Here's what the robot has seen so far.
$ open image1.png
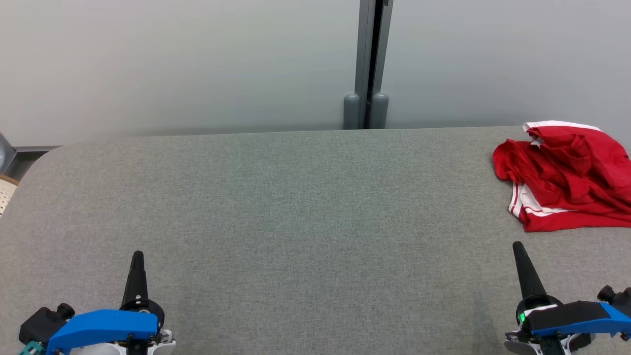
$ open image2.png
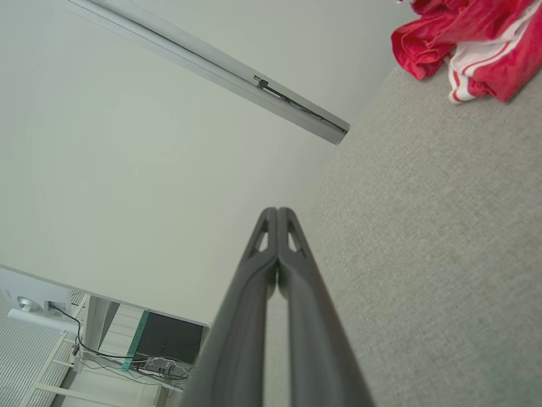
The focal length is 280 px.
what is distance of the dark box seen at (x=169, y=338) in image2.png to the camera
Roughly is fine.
2099 millimeters
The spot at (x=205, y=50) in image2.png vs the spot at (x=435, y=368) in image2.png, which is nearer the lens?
the spot at (x=435, y=368) in image2.png
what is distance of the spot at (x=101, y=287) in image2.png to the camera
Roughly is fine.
1088 millimeters
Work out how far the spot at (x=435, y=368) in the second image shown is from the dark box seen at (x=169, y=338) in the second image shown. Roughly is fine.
2325 millimeters
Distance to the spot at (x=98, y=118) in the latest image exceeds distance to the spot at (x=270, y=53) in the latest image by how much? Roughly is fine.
102 millimeters
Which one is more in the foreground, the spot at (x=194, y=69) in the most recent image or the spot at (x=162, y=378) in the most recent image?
the spot at (x=194, y=69) in the most recent image
